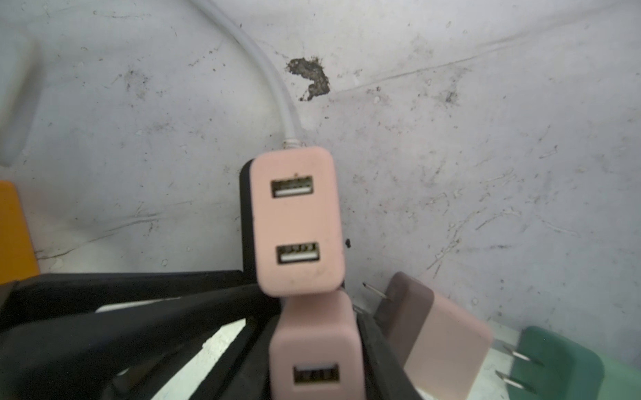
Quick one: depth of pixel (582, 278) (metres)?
The depth is 0.132 m.
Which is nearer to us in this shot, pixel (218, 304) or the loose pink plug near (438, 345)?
The nearer one is pixel (218, 304).
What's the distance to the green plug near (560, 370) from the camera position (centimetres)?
10.9 cm or so.
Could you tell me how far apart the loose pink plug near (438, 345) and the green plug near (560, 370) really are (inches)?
Roughly 2.2 in in a straight line.
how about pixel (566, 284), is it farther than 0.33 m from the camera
No
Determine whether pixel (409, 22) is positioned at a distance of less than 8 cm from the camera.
No
